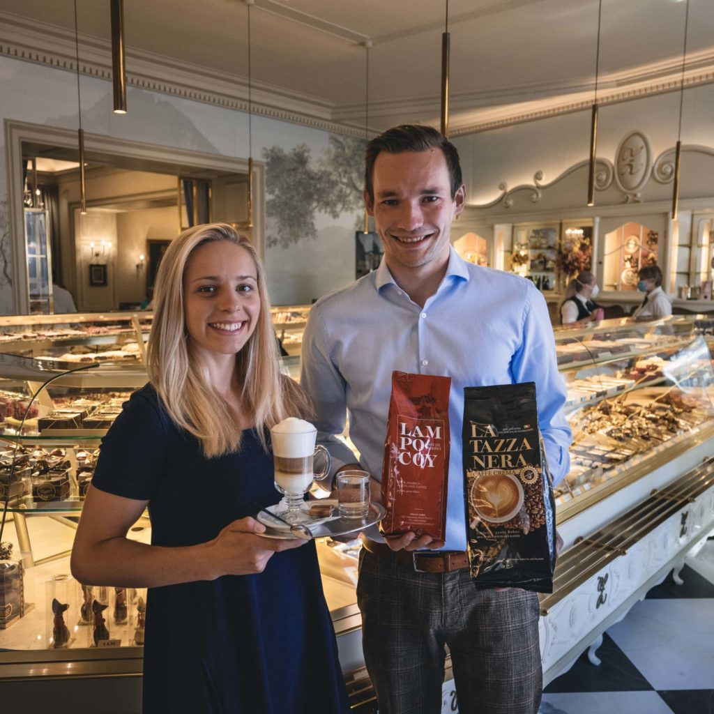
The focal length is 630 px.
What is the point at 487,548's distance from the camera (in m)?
1.31

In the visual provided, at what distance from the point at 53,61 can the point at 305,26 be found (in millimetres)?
2748

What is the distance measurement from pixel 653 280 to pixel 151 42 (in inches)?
232

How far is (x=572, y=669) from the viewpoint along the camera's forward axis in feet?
9.23

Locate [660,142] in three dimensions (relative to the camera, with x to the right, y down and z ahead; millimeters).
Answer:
(3793, -2678, 7824)

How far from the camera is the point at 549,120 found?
9086 millimetres

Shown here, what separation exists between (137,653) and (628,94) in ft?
28.1

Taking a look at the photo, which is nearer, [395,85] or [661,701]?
[661,701]

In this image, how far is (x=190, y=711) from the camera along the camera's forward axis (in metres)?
1.25

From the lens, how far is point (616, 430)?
3.59 meters

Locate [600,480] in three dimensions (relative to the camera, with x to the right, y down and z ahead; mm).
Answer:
(1179, 595, 3029)

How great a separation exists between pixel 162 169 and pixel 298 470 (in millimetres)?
8092

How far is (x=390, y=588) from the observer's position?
5.03 feet

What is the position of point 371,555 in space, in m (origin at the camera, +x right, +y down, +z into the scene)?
(0.04, 0.50, 1.59)

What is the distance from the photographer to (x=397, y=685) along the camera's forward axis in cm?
153

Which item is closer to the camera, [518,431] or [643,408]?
[518,431]

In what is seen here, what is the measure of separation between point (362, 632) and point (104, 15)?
633 cm

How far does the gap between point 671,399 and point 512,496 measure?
3.24 meters

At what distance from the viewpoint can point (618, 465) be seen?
127 inches

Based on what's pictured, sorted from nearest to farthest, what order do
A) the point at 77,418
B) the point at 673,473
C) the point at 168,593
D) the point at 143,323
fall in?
the point at 168,593 < the point at 77,418 < the point at 673,473 < the point at 143,323

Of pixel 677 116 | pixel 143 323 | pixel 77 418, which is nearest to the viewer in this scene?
pixel 77 418

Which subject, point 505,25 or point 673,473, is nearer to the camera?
point 673,473

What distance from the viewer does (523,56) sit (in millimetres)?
6992
